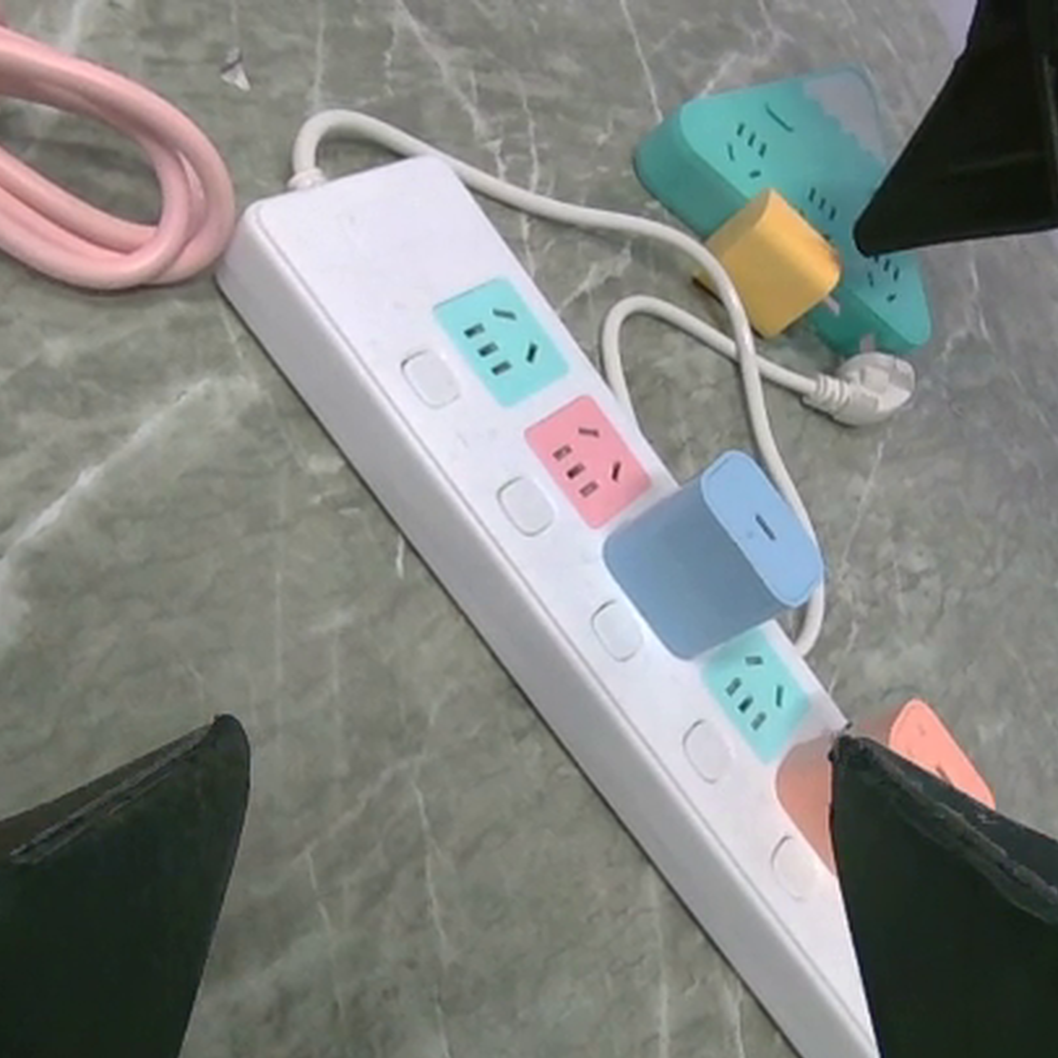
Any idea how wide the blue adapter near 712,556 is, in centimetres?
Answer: 5 cm
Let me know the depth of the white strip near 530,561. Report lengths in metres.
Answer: 0.27 m
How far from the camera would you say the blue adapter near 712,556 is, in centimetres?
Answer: 26 cm
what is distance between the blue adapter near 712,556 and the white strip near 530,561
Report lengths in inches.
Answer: 2 in
